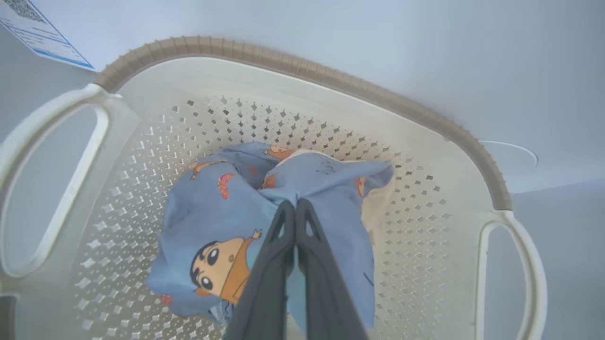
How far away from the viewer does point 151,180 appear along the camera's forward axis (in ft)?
0.659

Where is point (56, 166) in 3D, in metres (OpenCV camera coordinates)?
(-0.270, 0.004, 0.247)

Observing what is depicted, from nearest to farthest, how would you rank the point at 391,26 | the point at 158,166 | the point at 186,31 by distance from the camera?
1. the point at 391,26
2. the point at 186,31
3. the point at 158,166

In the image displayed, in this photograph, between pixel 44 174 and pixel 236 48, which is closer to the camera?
pixel 236 48

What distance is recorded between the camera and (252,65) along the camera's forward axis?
6.34 inches

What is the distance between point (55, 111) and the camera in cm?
10.9

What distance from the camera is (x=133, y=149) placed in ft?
0.557

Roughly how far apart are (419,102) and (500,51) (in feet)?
0.197

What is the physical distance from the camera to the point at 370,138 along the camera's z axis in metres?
0.212

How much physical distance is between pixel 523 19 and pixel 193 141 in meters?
0.251

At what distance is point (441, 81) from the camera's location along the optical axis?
15.2 centimetres

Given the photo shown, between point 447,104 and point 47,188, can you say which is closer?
point 447,104

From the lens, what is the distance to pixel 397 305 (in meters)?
0.224

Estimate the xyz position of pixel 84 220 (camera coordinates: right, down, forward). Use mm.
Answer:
(-136, 36, 142)

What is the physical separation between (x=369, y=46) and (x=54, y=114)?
17.4 centimetres

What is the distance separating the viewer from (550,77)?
125 mm

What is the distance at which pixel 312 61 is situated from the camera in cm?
16.2

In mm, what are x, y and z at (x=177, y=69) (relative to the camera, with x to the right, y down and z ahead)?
(-82, -64, 155)

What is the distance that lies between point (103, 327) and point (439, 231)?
0.275 metres

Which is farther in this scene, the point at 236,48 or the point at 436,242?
the point at 436,242

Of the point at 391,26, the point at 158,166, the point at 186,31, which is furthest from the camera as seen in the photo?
the point at 158,166

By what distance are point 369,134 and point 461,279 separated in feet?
0.463

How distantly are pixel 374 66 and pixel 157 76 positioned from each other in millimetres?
144
